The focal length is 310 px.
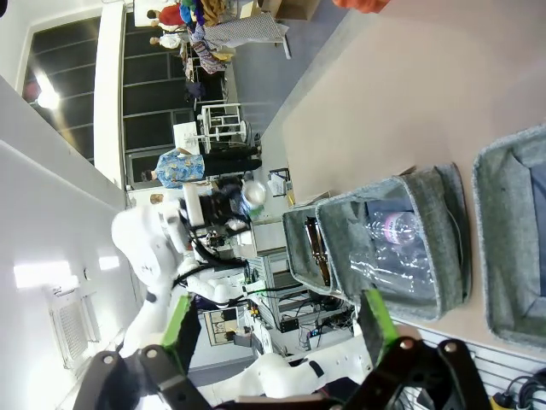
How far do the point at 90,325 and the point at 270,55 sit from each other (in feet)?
12.975

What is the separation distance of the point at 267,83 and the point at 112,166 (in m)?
3.692

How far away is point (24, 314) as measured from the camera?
5.609 feet

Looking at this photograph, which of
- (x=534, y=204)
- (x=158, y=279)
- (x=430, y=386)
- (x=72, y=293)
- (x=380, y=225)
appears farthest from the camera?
(x=72, y=293)

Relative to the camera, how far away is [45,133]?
8.017 ft

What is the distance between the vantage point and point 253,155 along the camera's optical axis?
4.711m

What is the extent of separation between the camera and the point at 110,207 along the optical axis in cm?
483.7

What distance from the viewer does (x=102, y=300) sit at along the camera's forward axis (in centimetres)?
363.2

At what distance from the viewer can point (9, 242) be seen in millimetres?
1731

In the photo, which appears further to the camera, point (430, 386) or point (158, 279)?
point (158, 279)

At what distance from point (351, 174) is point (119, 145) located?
6123 millimetres

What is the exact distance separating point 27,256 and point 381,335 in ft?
9.302

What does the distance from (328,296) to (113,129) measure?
5.437 meters

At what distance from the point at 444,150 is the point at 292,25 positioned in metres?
2.956

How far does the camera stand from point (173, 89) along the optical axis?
638.4cm

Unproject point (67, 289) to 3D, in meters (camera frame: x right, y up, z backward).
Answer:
(-2.129, -0.821, -2.615)

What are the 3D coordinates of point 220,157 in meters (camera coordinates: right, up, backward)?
(-0.792, 0.805, -4.553)

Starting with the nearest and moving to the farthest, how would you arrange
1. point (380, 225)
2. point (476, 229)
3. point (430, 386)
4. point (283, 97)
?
point (430, 386), point (476, 229), point (380, 225), point (283, 97)

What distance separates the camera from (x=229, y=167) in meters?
4.671

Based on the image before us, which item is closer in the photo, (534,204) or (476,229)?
(534,204)

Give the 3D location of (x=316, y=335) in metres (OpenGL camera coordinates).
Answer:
(0.378, -1.085, -2.513)

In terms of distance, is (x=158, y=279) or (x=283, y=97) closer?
(x=158, y=279)

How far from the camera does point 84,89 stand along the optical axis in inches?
212.47
